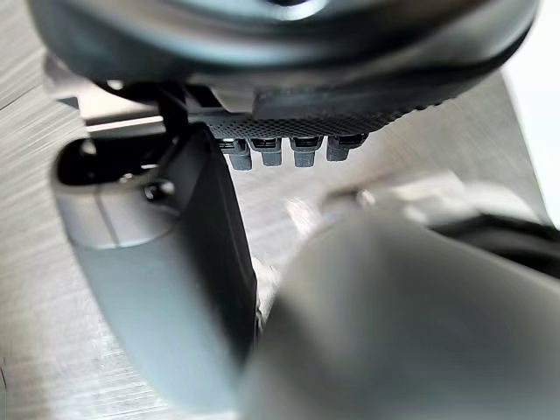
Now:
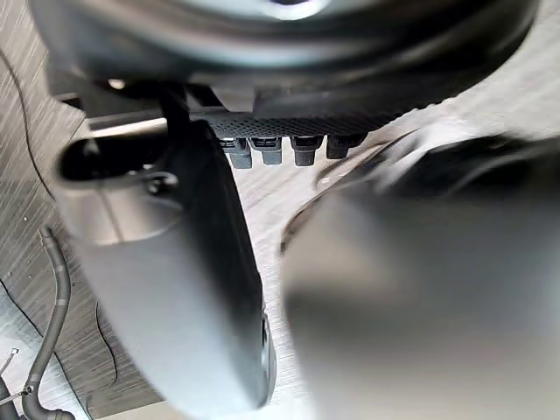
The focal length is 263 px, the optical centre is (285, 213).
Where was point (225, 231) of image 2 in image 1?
on the gripper
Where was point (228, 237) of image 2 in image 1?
on the gripper
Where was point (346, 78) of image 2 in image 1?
on the gripper
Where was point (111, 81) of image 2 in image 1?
on the gripper
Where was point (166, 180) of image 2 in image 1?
on the gripper
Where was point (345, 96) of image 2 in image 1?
on the gripper
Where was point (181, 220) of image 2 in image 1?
on the gripper
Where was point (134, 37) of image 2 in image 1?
on the gripper
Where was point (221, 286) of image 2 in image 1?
on the gripper
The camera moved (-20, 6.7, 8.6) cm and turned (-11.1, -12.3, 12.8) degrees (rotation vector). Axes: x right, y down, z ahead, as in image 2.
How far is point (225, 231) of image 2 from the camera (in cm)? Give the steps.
Same point in image 1: it moves with the camera, so can't triangulate
Estimated depth: about 6.3 cm
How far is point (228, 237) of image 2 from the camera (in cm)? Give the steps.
Same point in image 1: it moves with the camera, so can't triangulate
Estimated depth: about 6.4 cm
